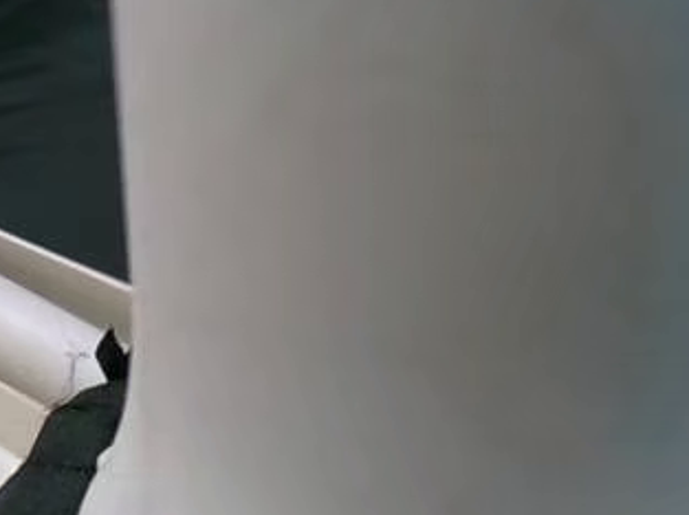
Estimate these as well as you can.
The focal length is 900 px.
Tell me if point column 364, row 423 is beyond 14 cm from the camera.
no
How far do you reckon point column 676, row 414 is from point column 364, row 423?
around 2.1 cm
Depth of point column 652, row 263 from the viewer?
around 5.7 cm
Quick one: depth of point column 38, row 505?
around 7.1 cm
